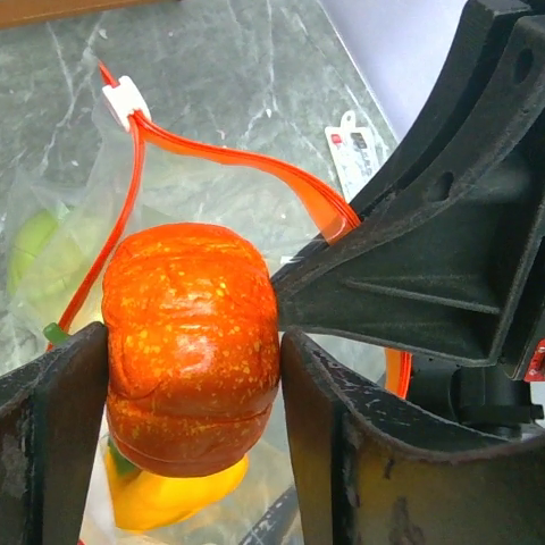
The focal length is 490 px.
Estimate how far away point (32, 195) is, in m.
0.388
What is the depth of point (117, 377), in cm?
12.8
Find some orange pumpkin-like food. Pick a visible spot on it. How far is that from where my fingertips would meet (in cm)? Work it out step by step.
Where the fingertips would meet: at (194, 333), depth: about 14.9 cm
Orange pumpkin-like food: at (186, 290), depth: about 12.8 cm
Ahead = object depth - fingertip depth = 12.8 - 14.9 = -2.1 cm
Right of the fingertips: about -0.1 cm
Down from the fingertips: about -1.4 cm
Straight-line distance = sqrt(ahead^2 + right^2 + down^2) = sqrt((-2.1)^2 + (-0.1)^2 + (-1.4)^2) = 2.5 cm
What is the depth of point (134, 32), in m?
0.477
